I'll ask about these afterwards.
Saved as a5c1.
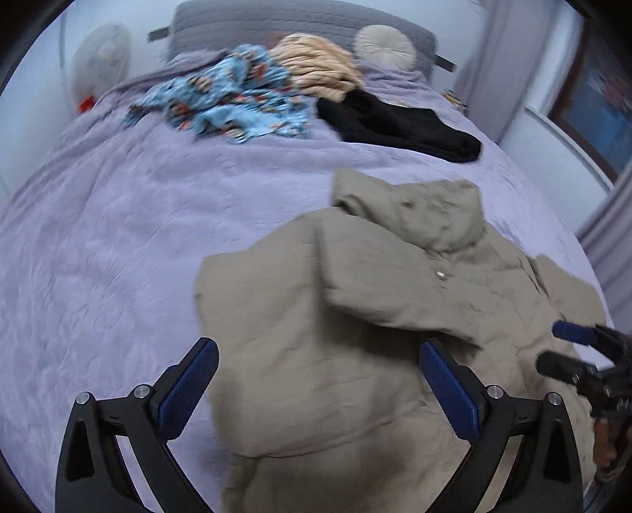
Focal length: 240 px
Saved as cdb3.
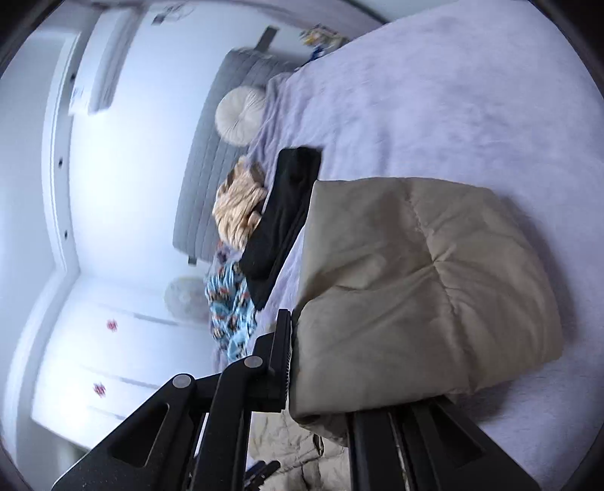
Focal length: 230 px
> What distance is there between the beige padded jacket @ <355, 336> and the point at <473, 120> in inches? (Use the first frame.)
About 77.9in
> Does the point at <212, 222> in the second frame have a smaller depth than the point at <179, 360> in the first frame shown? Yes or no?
No
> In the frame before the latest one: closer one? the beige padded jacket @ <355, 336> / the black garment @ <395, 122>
The beige padded jacket
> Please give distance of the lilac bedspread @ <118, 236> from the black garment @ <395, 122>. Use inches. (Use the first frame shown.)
About 23.1in
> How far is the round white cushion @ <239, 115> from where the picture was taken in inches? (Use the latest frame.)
About 45.2in
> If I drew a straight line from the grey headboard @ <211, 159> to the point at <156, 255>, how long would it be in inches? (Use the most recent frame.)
About 48.2in
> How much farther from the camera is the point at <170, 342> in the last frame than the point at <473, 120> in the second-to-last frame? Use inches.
28.6in
